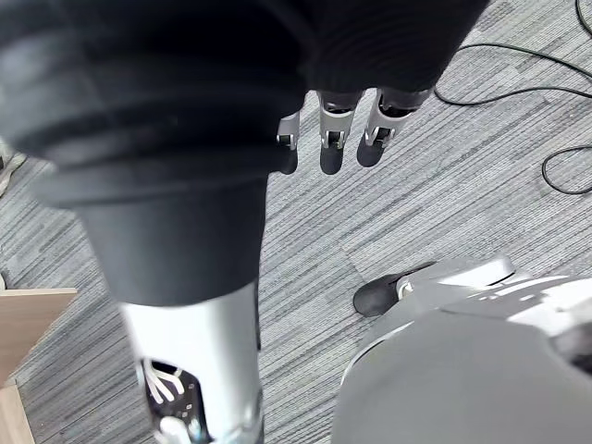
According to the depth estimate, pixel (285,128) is 0.129 meters from the camera.
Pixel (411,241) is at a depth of 0.574 meters.
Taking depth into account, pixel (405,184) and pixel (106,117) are 0.623 meters apart.
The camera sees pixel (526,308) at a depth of 0.130 meters.
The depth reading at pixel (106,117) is 0.034 meters.
